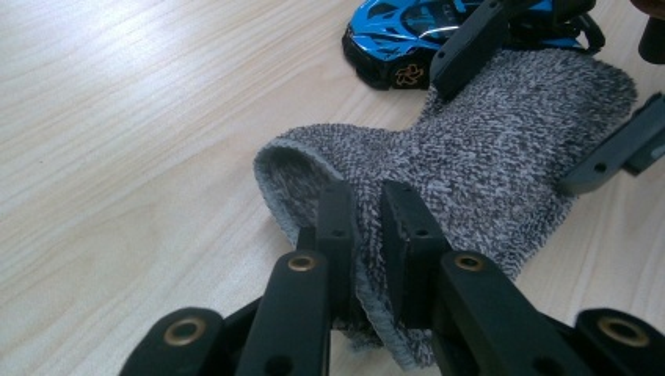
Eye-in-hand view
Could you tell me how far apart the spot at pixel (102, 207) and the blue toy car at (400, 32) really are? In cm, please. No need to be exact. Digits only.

18

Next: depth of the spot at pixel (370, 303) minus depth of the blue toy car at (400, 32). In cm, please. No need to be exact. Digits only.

-11

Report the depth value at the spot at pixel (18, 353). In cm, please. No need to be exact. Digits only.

12

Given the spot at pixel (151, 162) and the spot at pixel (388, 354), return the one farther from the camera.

spot at pixel (151, 162)

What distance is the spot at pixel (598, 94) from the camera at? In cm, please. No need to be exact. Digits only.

13

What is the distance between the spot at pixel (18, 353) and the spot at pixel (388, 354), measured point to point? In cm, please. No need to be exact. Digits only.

13

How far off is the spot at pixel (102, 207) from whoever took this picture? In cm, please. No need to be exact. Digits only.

15

